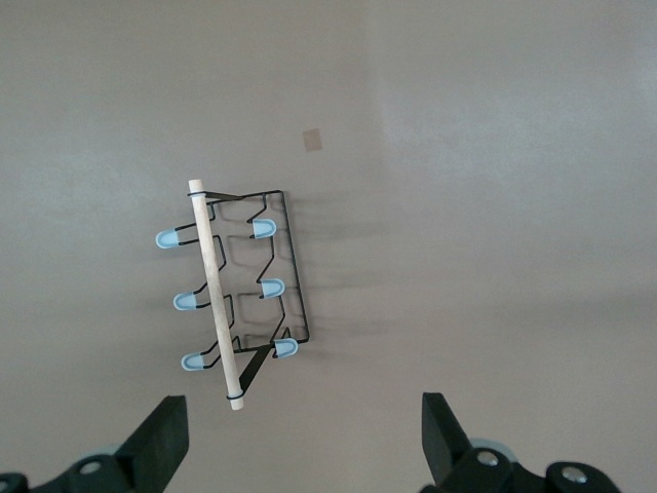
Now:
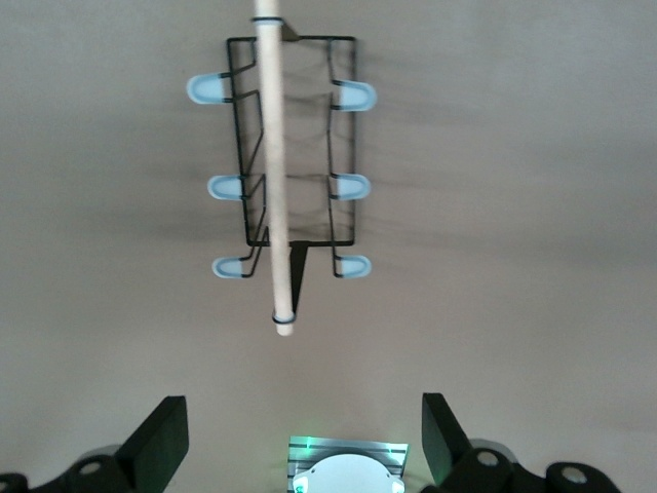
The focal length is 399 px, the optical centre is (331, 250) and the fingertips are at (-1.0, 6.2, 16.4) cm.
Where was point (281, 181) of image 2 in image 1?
[217, 289]
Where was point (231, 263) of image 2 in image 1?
[195, 358]
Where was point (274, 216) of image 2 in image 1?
[216, 314]
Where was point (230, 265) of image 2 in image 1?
[194, 360]
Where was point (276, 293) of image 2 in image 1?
[226, 373]
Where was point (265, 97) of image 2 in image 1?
[200, 237]
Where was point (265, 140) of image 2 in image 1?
[204, 264]
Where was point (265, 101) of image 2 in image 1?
[200, 239]
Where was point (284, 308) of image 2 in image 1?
[233, 386]
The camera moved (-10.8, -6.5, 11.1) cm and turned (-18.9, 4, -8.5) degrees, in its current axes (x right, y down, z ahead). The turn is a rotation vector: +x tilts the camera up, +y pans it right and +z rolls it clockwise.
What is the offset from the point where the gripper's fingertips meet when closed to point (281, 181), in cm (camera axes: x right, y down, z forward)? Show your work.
In image 1: (217, 289)
Lens distortion: small
Without the rotation = (217, 289) rotated by (18.9, -4, 8.5) degrees = (187, 135)
Parallax in x = 187 - 281 = -94 px
Pixels from centre = 187 - 331 = -144 px
Depth = (focal length × move right - pixels from centre × move ahead) / parallax = (399 × (-10.8) - (-144) × 11.1) / (-94) = (-4309.2 - (-1598.4)) / (-94) = -2710.8 / (-94) = 28.8 cm
Right of the camera = (x - centre x) × depth / focal length = (281 - 331) × 28.8 / 399 = -3.6 cm
Down from the camera = (y - centre y) × depth / focal length = (181 - 250) × 28.8 / 399 = -5.0 cm
From the fingertips = (right, down, depth) - fingertips = (-3.6, -5.0, 28.8) - (-1.0, 6.2, 16.4) = (-2.6, -11.2, 12.4) cm
Is that point where the fingertips would close? no
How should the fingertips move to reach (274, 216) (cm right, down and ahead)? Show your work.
In image 1: (216, 314)
Lens distortion: small
Without the rotation = (216, 314) rotated by (18.9, -4, 8.5) degrees = (185, 161)
Parallax in x = 185 - 274 = -89 px
Pixels from centre = 185 - 331 = -146 px
Depth = (focal length × move right - pixels from centre × move ahead) / parallax = (399 × (-10.8) - (-146) × 11.1) / (-89) = (-4309.2 - (-1620.6)) / (-89) = -2688.6 / (-89) = 30.2 cm
Right of the camera = (x - centre x) × depth / focal length = (274 - 331) × 30.2 / 399 = -4.3 cm
Down from the camera = (y - centre y) × depth / focal length = (216 - 250) × 30.2 / 399 = -2.6 cm
From the fingertips = (right, down, depth) - fingertips = (-4.3, -2.6, 30.2) - (-1.0, 6.2, 16.4) = (-3.3, -8.8, 13.8) cm
Is that point where the fingertips would close? no
